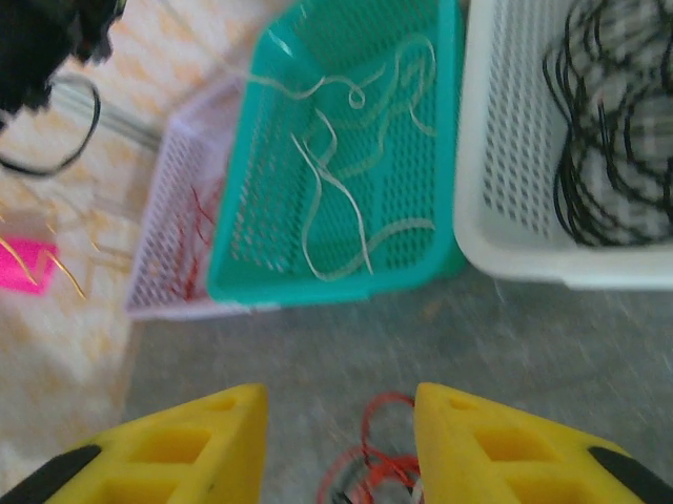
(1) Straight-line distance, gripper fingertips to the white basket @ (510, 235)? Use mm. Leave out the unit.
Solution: 204
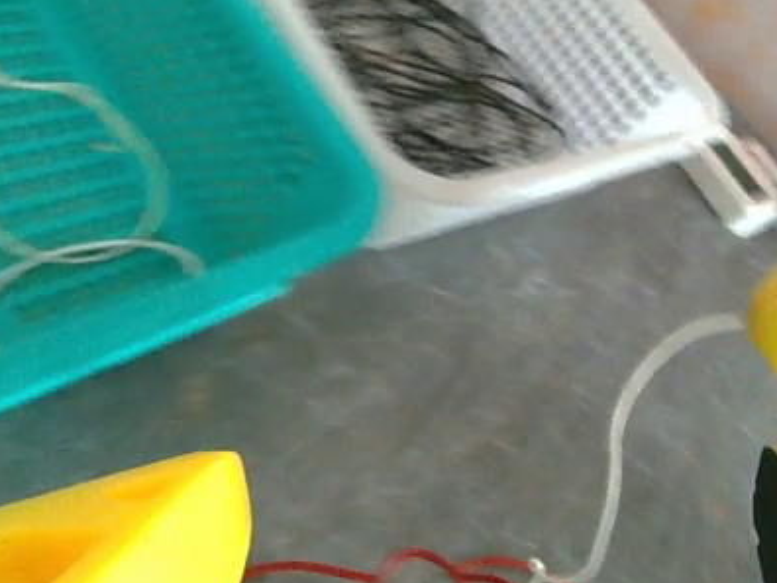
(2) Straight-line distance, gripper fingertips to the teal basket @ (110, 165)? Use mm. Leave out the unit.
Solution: 338
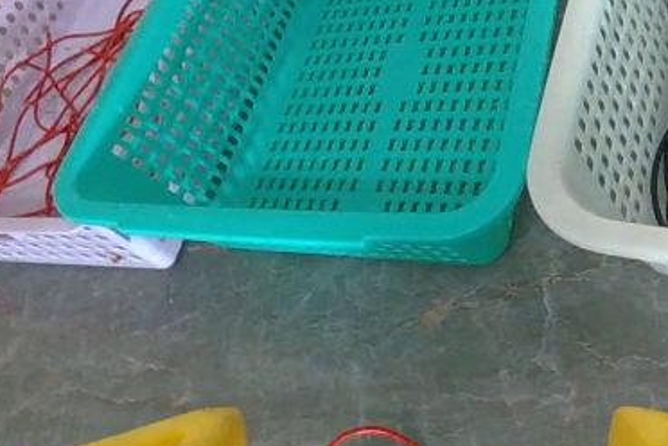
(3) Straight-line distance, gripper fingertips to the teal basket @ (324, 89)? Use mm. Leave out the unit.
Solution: 422
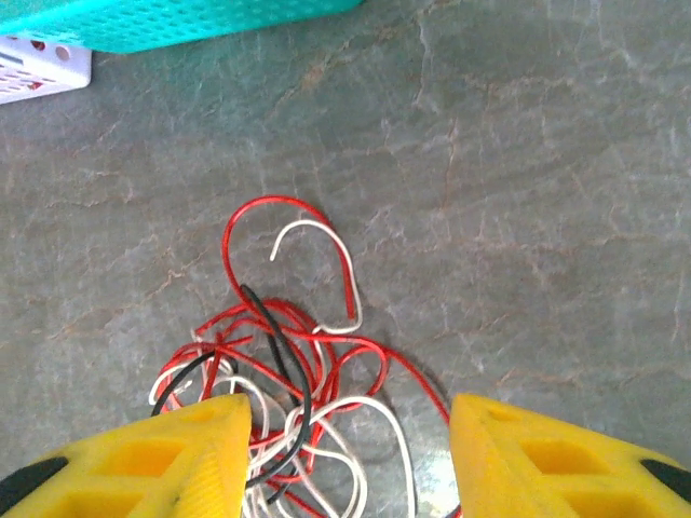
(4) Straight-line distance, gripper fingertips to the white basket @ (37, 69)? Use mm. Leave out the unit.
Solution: 313
